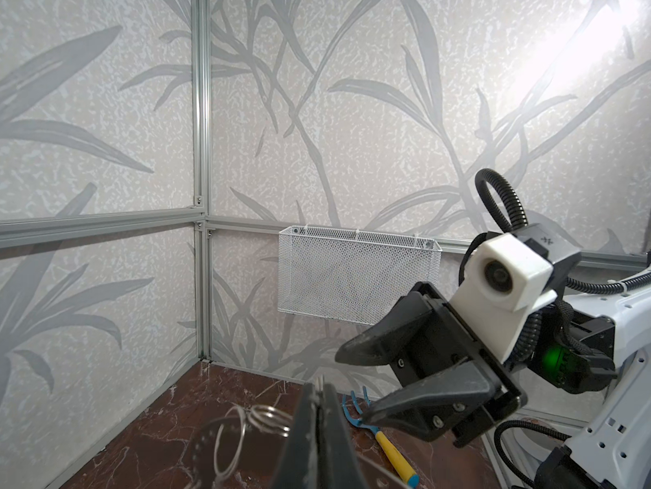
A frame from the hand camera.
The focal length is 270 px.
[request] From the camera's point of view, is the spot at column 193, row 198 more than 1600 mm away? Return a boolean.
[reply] False
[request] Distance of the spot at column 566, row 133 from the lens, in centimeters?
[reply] Roughly 58.1 cm
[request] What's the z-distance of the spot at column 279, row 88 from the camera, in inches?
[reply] Roughly 26.7 in
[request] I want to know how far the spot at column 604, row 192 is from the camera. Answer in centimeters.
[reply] Roughly 58.5 cm
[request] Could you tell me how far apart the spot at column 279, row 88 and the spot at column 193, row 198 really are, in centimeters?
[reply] Roughly 35.1 cm
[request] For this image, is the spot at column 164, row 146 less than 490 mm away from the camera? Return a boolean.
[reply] False
